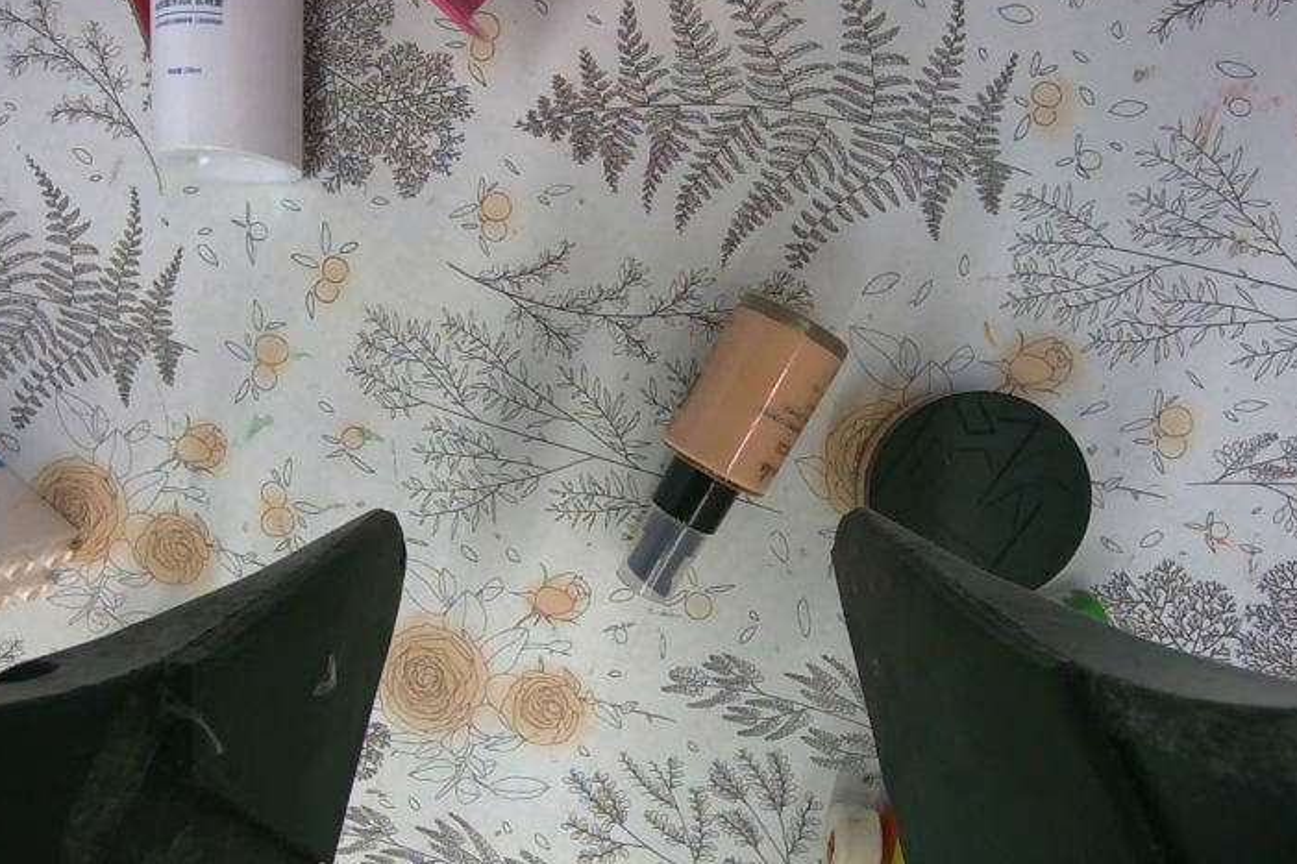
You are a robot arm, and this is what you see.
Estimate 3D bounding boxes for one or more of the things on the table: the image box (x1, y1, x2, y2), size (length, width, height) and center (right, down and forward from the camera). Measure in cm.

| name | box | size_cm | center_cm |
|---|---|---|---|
| foundation bottle | [618, 296, 847, 601] | [9.5, 3.4, 3.6] | [2.1, 0.7, 24.8] |

